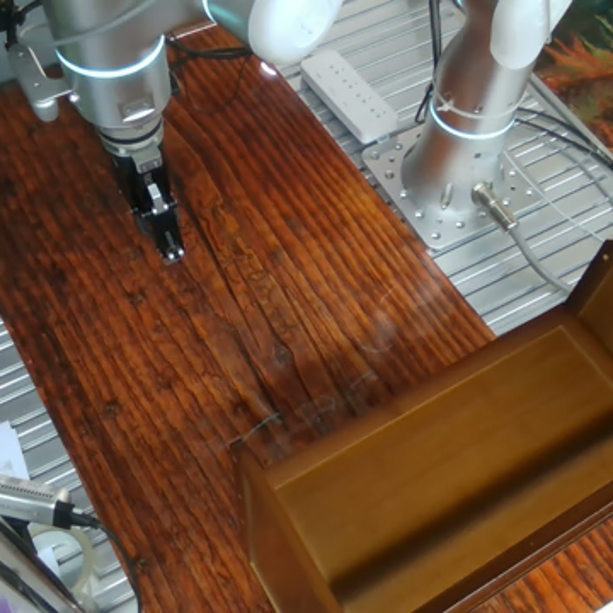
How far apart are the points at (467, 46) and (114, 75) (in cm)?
49.7
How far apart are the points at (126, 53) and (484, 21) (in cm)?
46.9
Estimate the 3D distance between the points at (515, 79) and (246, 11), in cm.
50.5
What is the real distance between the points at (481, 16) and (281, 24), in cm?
39.9
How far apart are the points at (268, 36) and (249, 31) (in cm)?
1.8
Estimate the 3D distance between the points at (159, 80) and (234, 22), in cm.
11.8
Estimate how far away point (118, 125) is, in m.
0.77
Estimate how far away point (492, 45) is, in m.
0.97
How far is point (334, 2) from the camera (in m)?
0.67
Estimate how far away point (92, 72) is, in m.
0.72
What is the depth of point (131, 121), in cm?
76.6
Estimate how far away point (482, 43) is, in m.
0.98
